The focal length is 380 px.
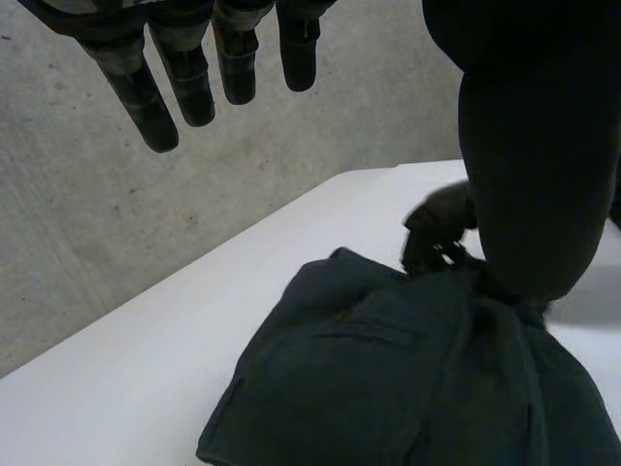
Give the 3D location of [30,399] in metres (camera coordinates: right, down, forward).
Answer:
(-0.346, 0.201, 0.466)

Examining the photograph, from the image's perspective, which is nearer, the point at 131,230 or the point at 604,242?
the point at 604,242

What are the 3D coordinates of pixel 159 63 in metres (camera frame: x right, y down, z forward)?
(-0.270, -0.307, 0.672)

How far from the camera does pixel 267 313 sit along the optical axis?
1.536 ft

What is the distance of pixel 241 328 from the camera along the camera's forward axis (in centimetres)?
45.6

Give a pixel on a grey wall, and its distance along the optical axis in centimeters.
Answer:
(98, 244), 62.6 centimeters

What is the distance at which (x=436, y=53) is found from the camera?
4.298ft

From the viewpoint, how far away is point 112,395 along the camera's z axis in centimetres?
41.7

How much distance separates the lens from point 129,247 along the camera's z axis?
2.170 feet

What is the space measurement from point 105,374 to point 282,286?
0.794 feet

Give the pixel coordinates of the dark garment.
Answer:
(369, 380)

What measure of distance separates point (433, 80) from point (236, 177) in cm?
88.1

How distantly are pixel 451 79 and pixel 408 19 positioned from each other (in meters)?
0.32

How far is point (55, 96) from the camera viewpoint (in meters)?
0.57

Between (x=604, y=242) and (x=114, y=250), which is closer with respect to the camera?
(x=604, y=242)

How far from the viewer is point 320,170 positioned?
96.9cm

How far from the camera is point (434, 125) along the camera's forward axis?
133.8 centimetres

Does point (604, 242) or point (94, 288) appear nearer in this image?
point (604, 242)

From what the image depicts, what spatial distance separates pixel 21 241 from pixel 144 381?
0.32 m
